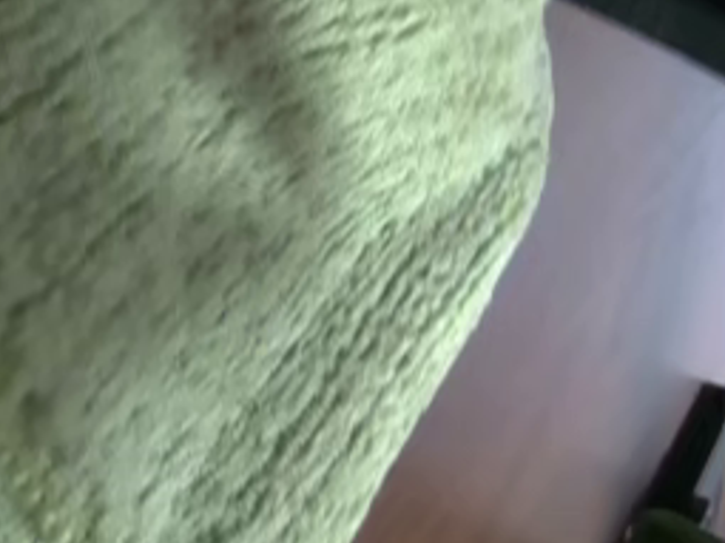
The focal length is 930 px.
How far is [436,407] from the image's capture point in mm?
247

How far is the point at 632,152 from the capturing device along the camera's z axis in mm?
353

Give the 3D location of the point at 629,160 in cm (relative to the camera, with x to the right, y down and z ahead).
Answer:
(9.3, -4.0, 35.2)

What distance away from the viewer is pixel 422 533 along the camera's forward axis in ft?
0.851

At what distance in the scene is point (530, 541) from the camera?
0.356 meters

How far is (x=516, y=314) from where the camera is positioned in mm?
283

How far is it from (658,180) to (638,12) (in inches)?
10.20

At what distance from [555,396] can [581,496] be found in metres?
0.086

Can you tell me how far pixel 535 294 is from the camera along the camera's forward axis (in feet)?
0.975

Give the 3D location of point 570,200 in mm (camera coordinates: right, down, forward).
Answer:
(63, -23, 304)

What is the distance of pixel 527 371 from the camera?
1.006ft

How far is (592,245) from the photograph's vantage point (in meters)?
0.338

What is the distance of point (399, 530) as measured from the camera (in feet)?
0.802

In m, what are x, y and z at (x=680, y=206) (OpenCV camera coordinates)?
(0.138, -0.030, 0.444)
